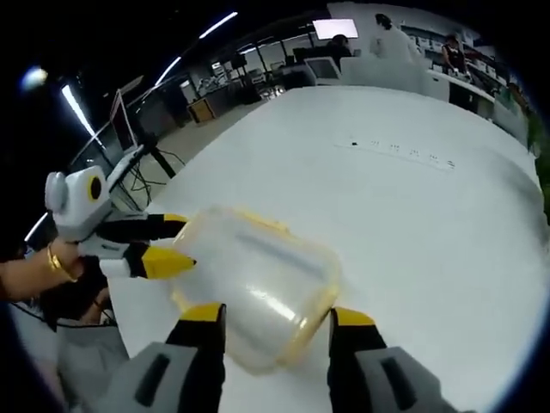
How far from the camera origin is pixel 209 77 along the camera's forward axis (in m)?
3.656

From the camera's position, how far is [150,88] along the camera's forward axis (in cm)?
321.2

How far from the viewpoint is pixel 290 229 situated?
240 millimetres

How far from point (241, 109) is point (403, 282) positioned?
4.338 m

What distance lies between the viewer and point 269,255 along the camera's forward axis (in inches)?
7.29

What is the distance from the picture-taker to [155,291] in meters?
0.249

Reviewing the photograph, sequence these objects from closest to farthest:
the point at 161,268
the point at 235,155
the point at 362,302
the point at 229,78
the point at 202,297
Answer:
the point at 161,268, the point at 362,302, the point at 202,297, the point at 235,155, the point at 229,78

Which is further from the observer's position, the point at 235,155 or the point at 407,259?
the point at 235,155

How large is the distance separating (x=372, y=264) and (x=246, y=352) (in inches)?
6.30

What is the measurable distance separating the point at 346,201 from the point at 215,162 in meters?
0.368

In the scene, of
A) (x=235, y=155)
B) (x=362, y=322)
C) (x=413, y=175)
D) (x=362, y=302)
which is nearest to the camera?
(x=362, y=322)

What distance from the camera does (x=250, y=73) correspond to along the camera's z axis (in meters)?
3.516

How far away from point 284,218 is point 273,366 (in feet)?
0.621

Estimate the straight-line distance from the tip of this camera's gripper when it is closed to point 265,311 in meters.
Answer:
0.048

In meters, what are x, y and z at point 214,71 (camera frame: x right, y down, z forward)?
(-1.716, -4.124, 3.557)

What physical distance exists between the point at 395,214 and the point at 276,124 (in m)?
0.439

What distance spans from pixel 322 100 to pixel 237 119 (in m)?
3.023

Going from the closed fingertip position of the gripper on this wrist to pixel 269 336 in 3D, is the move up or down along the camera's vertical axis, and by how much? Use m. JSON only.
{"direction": "down", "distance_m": 0.053}

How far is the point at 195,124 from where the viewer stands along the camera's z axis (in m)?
4.222

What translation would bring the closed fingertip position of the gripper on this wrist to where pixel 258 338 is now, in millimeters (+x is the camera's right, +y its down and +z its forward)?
(-28, 57, 17)

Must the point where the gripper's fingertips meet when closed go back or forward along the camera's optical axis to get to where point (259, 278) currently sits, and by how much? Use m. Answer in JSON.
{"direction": "forward", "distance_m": 0.048}

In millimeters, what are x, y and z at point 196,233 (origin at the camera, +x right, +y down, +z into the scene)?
(-100, 17, 212)

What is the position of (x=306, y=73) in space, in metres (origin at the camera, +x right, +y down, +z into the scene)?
(0.611, -2.952, 2.728)

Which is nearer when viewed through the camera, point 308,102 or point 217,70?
point 308,102

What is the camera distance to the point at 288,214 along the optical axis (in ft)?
0.845

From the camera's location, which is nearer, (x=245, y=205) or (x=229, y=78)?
(x=245, y=205)

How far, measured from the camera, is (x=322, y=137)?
0.365m
